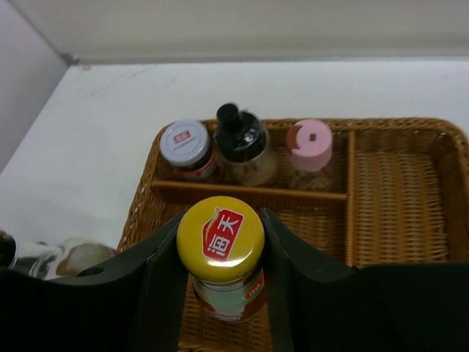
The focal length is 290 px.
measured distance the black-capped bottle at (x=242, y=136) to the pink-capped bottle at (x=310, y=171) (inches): 3
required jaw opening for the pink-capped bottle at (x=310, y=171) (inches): 2
